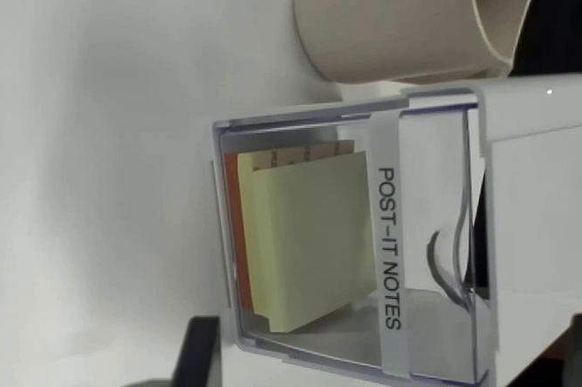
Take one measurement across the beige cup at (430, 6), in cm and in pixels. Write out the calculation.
Actual size ≈ 12.1 cm
Edges: (294, 6), (526, 6)
Size in the image = 526 - 294 = 232 px
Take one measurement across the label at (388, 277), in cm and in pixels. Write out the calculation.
Actual size ≈ 10.2 cm
Edges: (382, 113), (393, 375)
Size in the image = sqrt((393 - 382)^2 + (375 - 113)^2) = 262 px
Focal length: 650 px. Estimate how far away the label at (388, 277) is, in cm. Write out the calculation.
Depth = focal length * actual size / size in the image = 650 * 10.2 / 262 = 25.3 cm
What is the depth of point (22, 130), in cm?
23.8
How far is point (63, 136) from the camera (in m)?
0.251
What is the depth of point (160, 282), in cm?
29.1
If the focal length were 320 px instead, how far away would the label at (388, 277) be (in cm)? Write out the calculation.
Depth = focal length * actual size / size in the image = 320 * 10.2 / 262 = 12.5 cm
